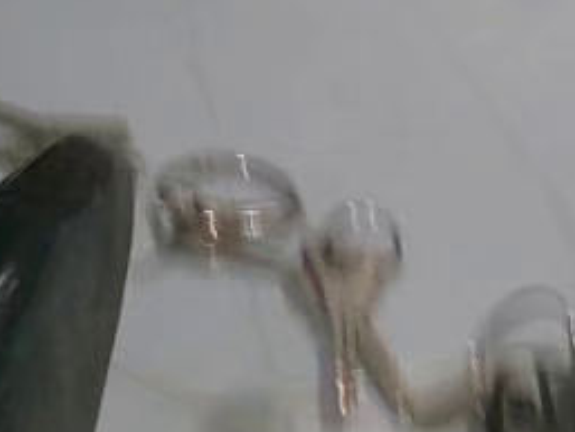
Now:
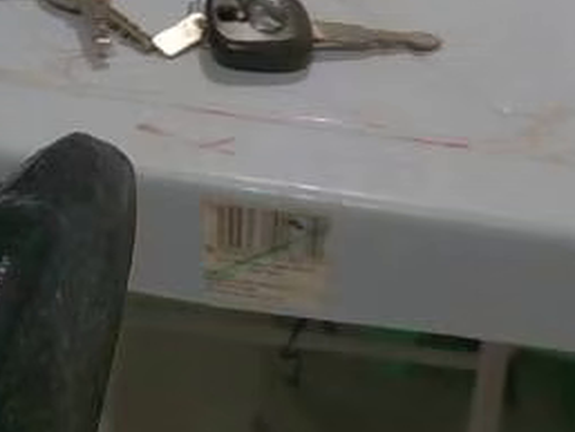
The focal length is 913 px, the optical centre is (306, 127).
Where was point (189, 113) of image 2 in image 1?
out of view
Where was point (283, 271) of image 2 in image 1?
out of view
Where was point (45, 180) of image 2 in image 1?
on the gripper
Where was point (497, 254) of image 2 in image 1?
out of view
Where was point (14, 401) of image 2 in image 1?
on the gripper
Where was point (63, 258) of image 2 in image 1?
on the gripper
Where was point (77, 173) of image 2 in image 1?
on the gripper
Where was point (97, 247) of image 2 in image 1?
on the gripper
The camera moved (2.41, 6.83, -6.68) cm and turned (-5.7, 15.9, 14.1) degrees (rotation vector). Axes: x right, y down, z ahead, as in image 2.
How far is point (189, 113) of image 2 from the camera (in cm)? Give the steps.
Match in image 1: out of view, so can't triangulate
Depth ≈ 25.4 cm
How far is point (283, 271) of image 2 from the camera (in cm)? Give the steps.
Match in image 1: out of view, so can't triangulate
Depth ≈ 23.4 cm
